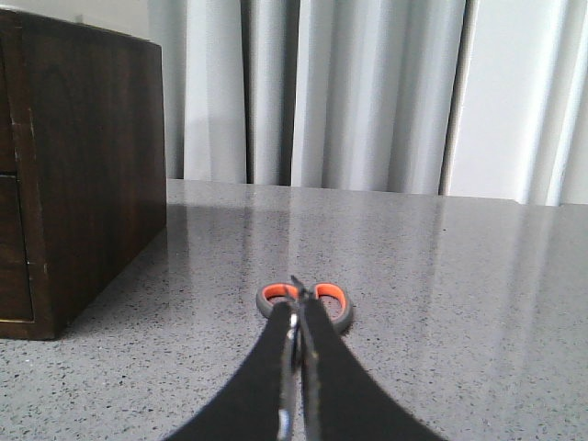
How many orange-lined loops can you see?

There are two orange-lined loops.

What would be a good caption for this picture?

Scissors with grey and orange handles lie on a speckled surface near a dark wooden cabinet.

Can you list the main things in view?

Scissors, a dark wooden cabinet, a speckled surface, pale curtain-like folds

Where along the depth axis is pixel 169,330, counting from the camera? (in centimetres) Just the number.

32.7

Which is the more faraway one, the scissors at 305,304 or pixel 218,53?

pixel 218,53

